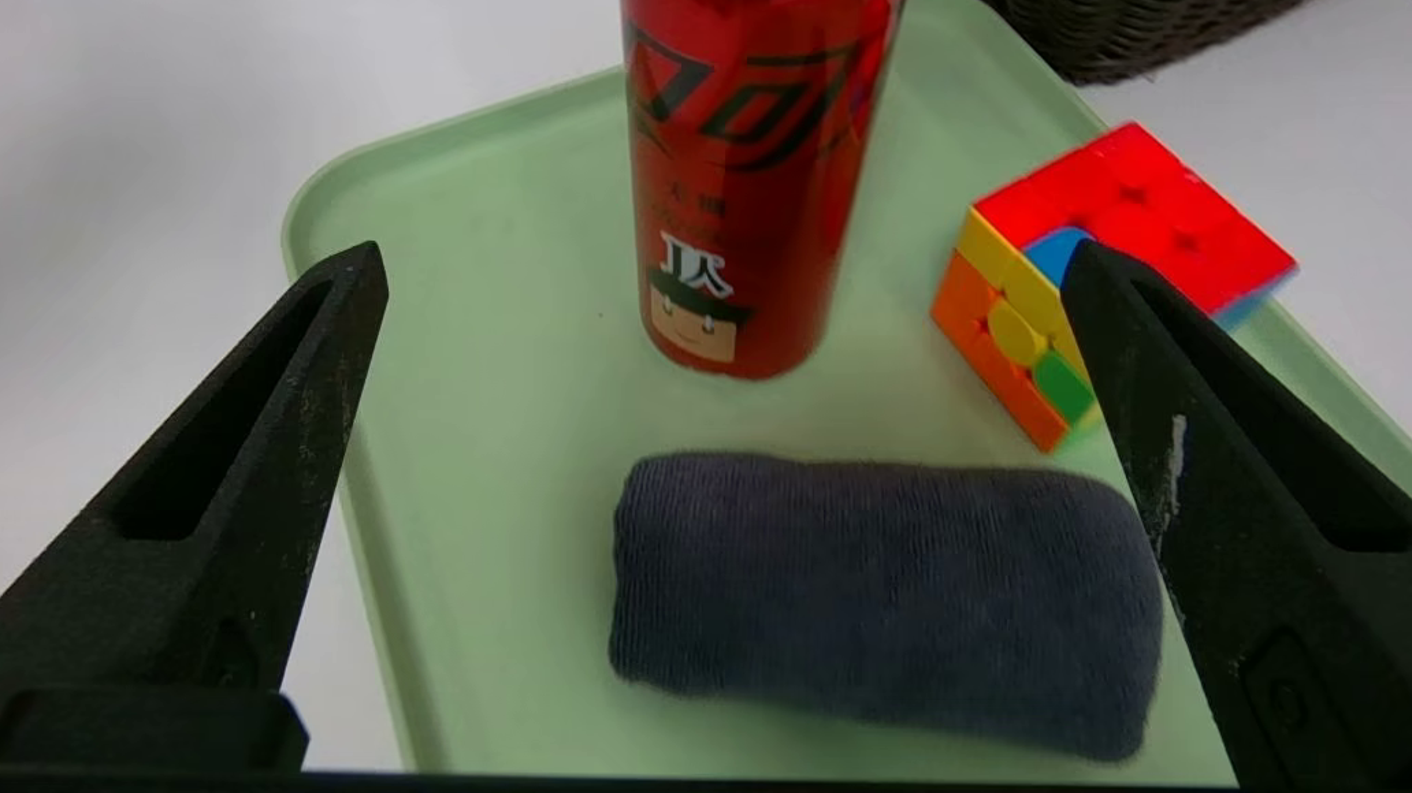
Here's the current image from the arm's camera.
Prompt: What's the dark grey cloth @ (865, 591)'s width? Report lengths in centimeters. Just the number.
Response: 5.6

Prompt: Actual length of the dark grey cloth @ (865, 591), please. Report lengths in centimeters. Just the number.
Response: 11.5

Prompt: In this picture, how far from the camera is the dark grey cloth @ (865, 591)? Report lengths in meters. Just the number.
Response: 0.186

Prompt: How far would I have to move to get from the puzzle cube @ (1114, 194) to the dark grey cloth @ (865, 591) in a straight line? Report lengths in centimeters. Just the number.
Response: 12.1

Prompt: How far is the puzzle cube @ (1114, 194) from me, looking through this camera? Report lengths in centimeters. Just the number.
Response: 22.4

